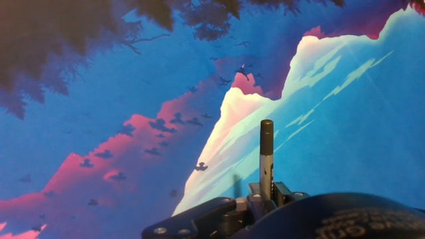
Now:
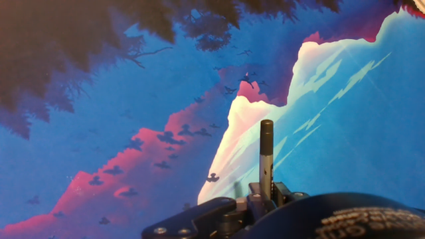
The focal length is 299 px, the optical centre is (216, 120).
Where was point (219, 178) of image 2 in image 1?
[207, 167]
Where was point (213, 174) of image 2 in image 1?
[202, 164]
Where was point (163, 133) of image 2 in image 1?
[155, 120]
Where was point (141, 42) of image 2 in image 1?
[138, 28]
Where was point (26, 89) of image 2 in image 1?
[22, 70]
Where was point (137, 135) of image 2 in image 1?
[129, 120]
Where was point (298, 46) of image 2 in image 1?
[298, 39]
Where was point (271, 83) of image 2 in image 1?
[267, 76]
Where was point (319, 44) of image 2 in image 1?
[319, 38]
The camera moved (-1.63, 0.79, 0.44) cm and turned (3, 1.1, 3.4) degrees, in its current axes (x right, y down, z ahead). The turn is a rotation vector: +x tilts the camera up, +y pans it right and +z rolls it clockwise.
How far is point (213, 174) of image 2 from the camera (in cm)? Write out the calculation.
In image 1: (202, 164)
Lens distortion: small
With the camera's turn undone = (202, 164) rotated by (-3, -1.1, -3.4) degrees = (199, 181)
Shift in x = 199 − 213 = -14 px
Pixels from centre = 199 − 216 = -17 px
Depth = (focal length × move right − pixels from centre × move ahead) / shift = (299 × (-1.63) − (-17) × 0.44) / (-14) = (-487.37 − (-7.48)) / (-14) = -479.89 / (-14) = 34.3 cm
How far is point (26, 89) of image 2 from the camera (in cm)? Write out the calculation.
In image 1: (22, 70)
Lens distortion: small
With the camera's turn undone = (22, 70) rotated by (-3, -1.1, -3.4) degrees = (13, 97)
Shift in x = 13 − 26 = -13 px
Pixels from centre = 13 − 216 = -203 px
Depth = (focal length × move right − pixels from centre × move ahead) / shift = (299 × (-1.63) − (-203) × 0.44) / (-13) = (-487.37 − (-89.32)) / (-13) = -398.05 / (-13) = 30.6 cm
